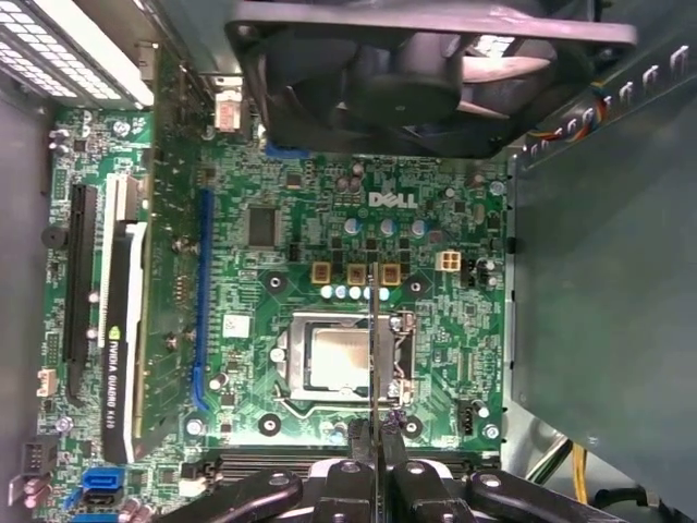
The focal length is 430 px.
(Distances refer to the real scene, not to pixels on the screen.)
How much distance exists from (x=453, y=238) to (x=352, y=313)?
6.9 centimetres

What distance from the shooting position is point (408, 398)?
227 mm

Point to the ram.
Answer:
(373, 338)

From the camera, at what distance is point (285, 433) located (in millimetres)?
227

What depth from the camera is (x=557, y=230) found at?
0.203 meters

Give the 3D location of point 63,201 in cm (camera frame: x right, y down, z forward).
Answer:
(-14.9, -3.5, 22.4)

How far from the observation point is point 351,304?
22.8 centimetres

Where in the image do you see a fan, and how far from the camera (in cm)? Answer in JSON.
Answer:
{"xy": [436, 65], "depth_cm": 12.1}

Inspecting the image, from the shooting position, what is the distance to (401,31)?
93 millimetres

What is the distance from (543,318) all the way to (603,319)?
1.86 inches

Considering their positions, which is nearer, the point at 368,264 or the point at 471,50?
the point at 471,50

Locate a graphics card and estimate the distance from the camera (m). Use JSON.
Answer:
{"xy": [119, 326], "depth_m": 0.156}

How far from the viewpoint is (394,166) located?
0.772 ft

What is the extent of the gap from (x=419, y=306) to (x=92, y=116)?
202mm

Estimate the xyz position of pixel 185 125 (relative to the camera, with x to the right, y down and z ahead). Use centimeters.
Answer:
(-7.0, -6.2, 18.7)

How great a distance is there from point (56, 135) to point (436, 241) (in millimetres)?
205

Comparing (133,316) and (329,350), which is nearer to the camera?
(133,316)

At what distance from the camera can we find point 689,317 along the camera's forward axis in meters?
0.125

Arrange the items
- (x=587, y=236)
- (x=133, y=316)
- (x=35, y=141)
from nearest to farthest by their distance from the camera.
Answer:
(x=133, y=316) < (x=587, y=236) < (x=35, y=141)

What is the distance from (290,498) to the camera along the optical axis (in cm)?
10.1

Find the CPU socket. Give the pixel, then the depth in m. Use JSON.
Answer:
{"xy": [333, 359], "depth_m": 0.224}
